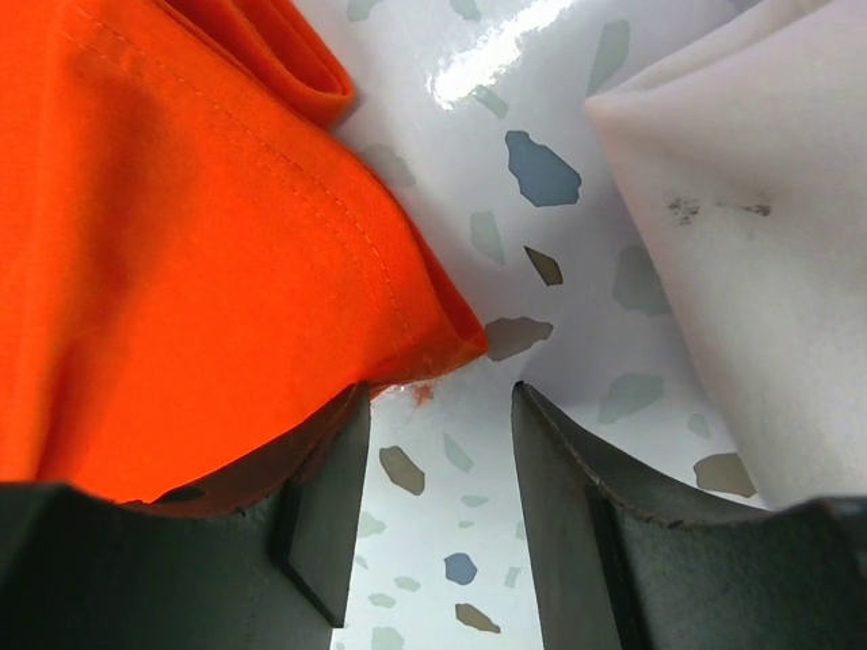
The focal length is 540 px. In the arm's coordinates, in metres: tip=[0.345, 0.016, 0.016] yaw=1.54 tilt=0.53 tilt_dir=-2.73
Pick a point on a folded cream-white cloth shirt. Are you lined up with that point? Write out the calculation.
Folded cream-white cloth shirt: at (732, 203)
Where the gripper would land: (445, 385)
Error right in the image ≈ 0.056 m
Error up in the image ≈ 0.062 m
Image right, in the arm's axes = (cos(yaw), sin(yaw)) = (cos(1.54), sin(1.54)) = (0.031, 1.000)
Image up, in the arm's axes = (-sin(yaw), cos(yaw)) = (-1.000, 0.031)
Move = error right × image right + error up × image up = 0.056 × (0.031, 1.000) + 0.062 × (-1.000, 0.031) = (-0.060, 0.058) m
New position = tip + move = (0.345, 0.016) + (-0.060, 0.058) = (0.285, 0.074) m
Length of the move = √((-0.060)² + 0.058²) = 0.083 m
Lined up (within 0.02 m)? 0.083 ≥ 0.02, so no
